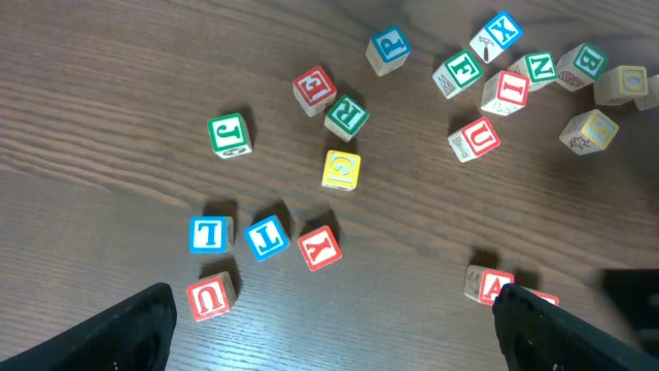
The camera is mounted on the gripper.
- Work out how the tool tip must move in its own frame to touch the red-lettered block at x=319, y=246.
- left by 0.4 in, down by 4.0 in, forward by 6.4 in
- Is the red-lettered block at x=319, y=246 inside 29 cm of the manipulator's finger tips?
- yep
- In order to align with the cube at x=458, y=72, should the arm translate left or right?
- right
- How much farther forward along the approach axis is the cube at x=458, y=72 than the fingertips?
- 10.0 in
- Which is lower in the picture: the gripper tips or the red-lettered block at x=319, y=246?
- the gripper tips
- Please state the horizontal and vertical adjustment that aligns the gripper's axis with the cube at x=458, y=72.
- right by 4.7 in, up by 1.2 in
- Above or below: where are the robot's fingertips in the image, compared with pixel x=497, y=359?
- above
